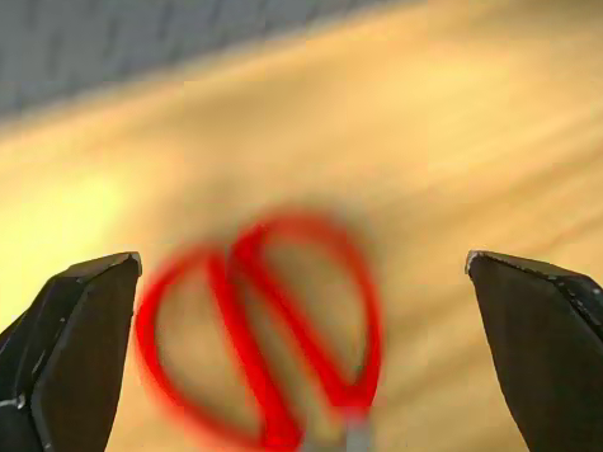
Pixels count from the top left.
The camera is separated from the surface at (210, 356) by 19 cm.
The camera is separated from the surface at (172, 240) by 20 cm.
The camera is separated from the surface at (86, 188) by 21 cm.
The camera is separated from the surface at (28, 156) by 22 cm.
